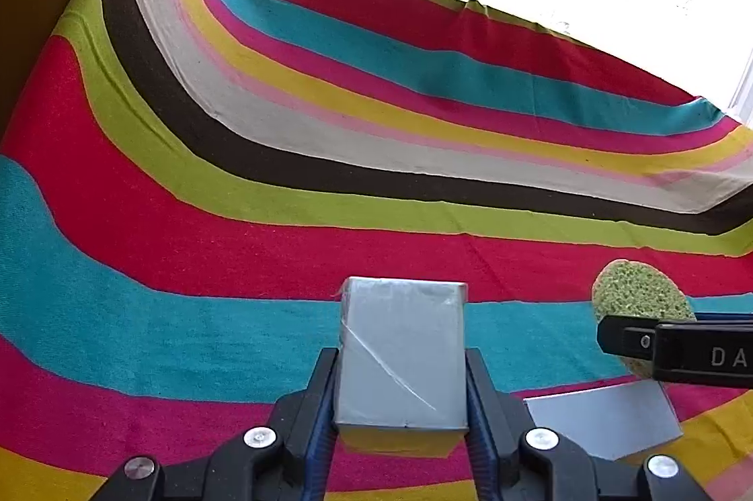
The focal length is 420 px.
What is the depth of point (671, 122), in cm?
56.9
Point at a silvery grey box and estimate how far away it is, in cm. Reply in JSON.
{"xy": [399, 401], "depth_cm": 9.5}
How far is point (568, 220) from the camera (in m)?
0.357
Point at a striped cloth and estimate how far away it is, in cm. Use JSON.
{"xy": [220, 146], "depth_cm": 28.5}
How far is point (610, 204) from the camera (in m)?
0.412
